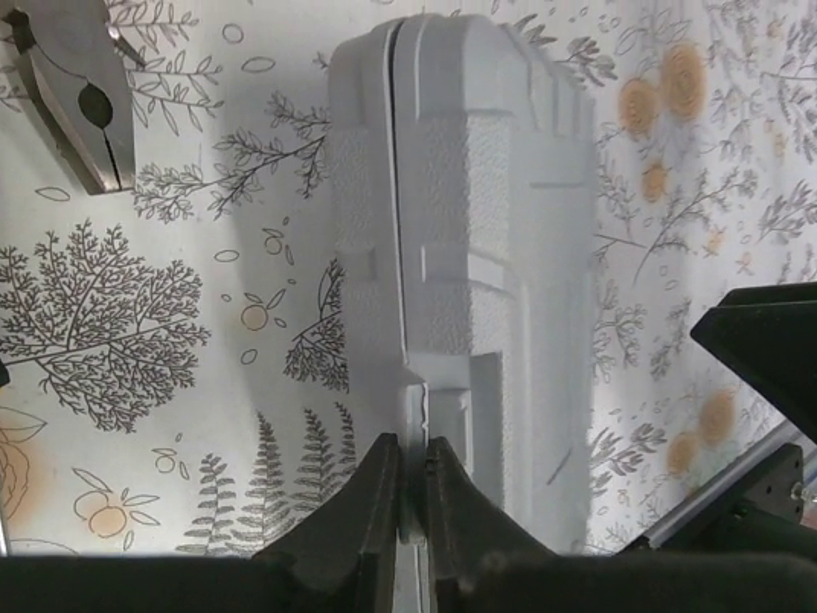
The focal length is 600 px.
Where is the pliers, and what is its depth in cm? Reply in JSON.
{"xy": [72, 69], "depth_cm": 14.9}
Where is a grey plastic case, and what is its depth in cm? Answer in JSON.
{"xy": [461, 163], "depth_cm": 13.0}
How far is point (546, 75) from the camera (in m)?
0.16
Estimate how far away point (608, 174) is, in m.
0.29
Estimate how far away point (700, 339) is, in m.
0.20
